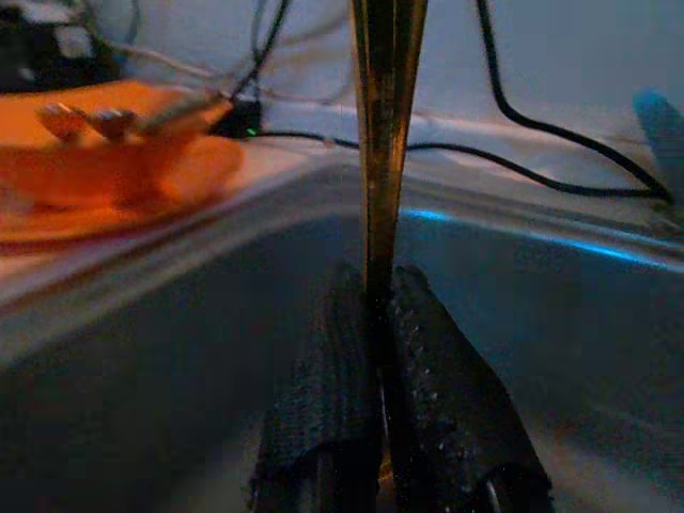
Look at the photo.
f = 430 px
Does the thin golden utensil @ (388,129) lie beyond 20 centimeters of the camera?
nope
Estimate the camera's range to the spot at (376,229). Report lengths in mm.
81 millimeters
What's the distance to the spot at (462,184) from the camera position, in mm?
336 millimeters
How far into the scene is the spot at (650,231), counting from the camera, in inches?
10.3 inches
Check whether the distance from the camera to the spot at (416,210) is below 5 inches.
nope
